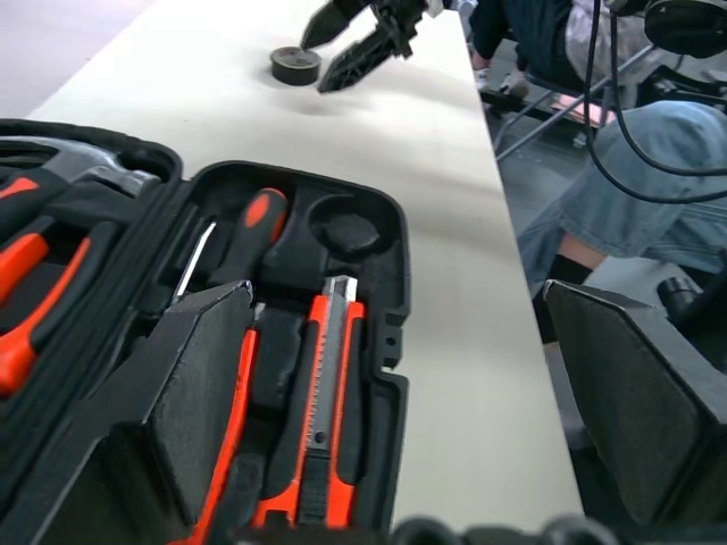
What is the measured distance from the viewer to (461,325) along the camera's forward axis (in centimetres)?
27.5

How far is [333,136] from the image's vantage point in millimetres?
382

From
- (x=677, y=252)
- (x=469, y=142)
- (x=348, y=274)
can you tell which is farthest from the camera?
(x=677, y=252)

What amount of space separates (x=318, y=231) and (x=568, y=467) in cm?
19.1

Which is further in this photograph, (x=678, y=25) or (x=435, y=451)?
(x=678, y=25)

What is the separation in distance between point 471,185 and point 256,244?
206 millimetres

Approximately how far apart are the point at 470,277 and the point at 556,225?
74.4 centimetres

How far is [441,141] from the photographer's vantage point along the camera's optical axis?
41.8 centimetres

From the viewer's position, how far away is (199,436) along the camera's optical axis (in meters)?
0.072

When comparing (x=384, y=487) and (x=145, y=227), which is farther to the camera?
(x=145, y=227)

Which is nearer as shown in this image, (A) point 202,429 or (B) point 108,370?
(A) point 202,429

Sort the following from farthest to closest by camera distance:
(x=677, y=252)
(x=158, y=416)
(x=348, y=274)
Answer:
(x=677, y=252)
(x=348, y=274)
(x=158, y=416)

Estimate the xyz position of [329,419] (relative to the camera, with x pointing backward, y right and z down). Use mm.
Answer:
(-202, -15, 66)

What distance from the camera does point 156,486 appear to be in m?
0.064

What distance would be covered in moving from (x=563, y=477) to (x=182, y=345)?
219 millimetres

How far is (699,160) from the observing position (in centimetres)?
80.9

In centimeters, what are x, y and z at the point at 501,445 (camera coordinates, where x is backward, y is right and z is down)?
(-22.7, 7.0, 8.8)

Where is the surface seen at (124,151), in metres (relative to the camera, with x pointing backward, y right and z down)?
(-0.292, -0.157, -0.080)

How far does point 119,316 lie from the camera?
0.210 m

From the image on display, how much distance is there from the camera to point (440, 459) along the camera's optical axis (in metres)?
0.217

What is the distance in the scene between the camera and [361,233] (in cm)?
29.0

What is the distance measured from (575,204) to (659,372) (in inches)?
37.24

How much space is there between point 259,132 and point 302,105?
0.206ft
